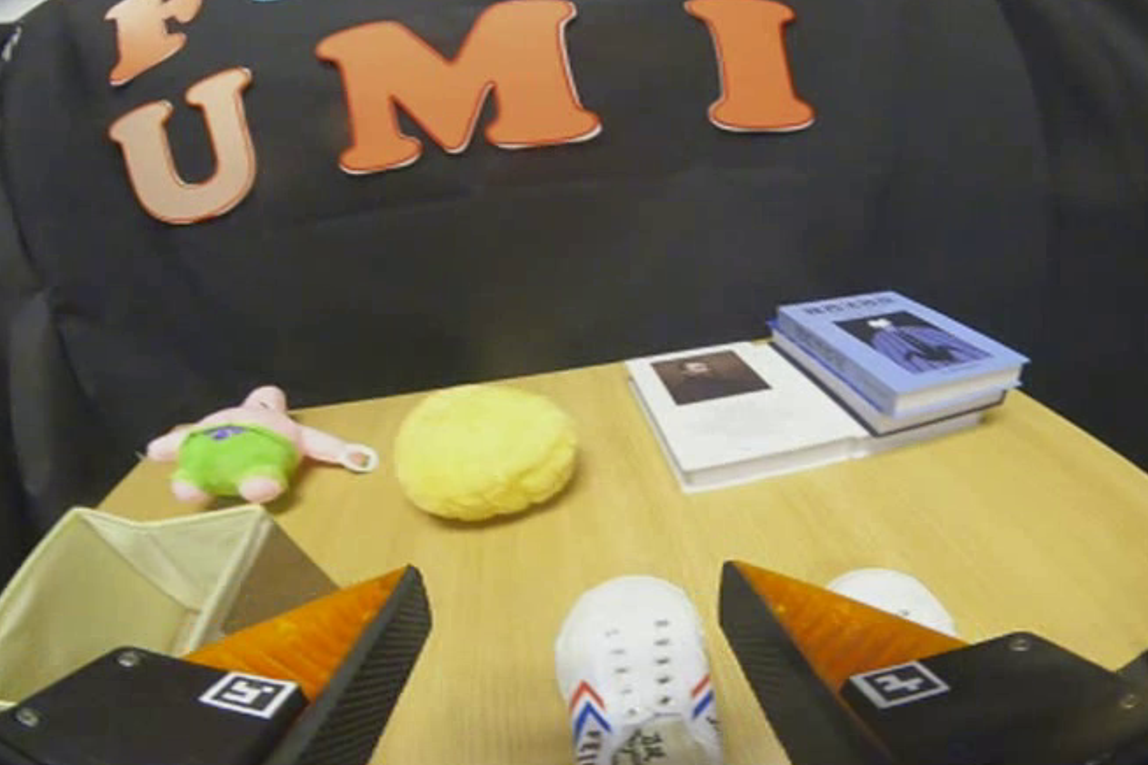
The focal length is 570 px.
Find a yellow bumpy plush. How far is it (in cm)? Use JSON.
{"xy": [488, 437], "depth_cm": 46.8}
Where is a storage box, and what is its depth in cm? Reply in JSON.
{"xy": [169, 581], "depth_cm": 34.7}
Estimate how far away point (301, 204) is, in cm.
72.7
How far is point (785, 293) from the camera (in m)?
0.85
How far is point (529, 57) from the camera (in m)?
0.65
